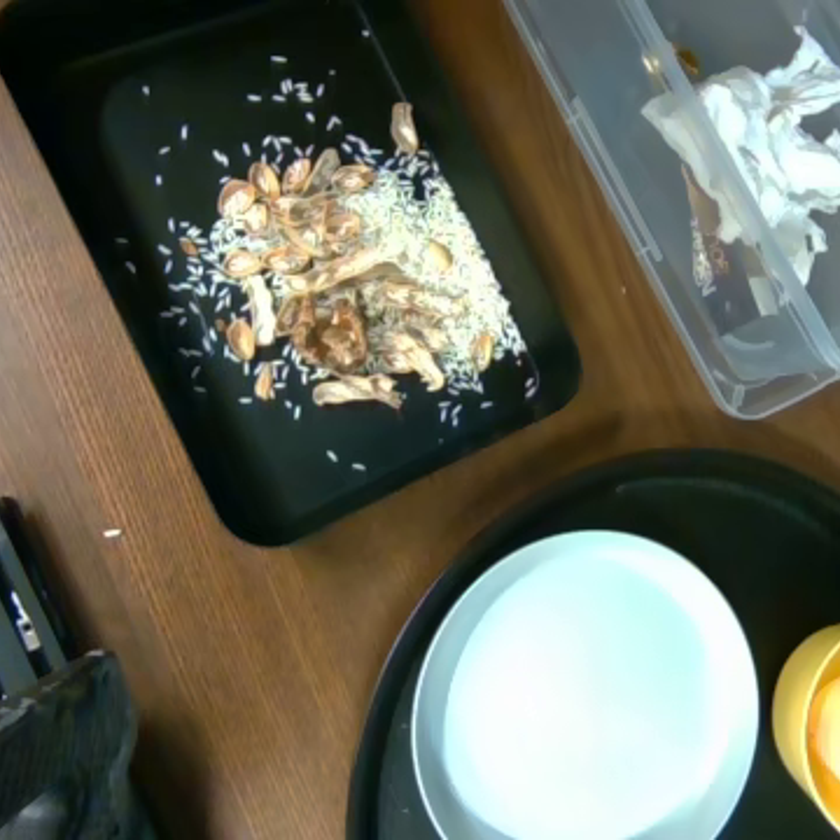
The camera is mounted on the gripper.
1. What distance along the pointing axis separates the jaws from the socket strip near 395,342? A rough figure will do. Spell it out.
Not in this picture
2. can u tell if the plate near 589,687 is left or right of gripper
Right
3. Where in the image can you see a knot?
Not in view
